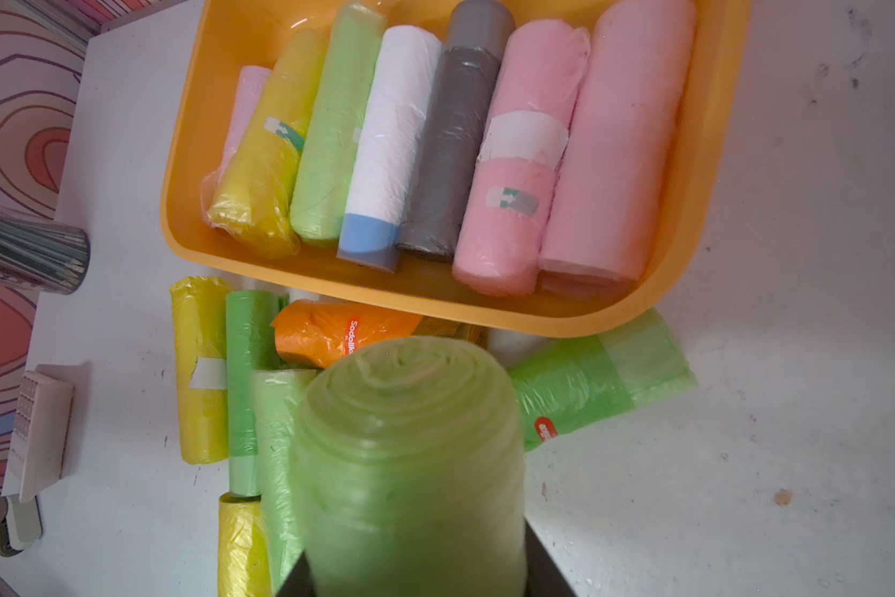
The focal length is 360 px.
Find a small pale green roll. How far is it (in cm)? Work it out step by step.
Location: (338, 110)
Opposite edges: (311, 118), (360, 129)
Span in pixels = sqrt((360 - 311)^2 + (129 - 118)^2) = 50 px
Actual span: about 3.7 cm
Distance = focal length * actual span / span in pixels = 360 * 3.7 / 50 = 26.6 cm
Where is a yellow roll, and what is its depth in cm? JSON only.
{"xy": [256, 186], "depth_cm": 25.5}
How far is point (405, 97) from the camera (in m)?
0.239
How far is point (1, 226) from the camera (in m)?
0.398
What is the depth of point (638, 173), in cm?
17.3
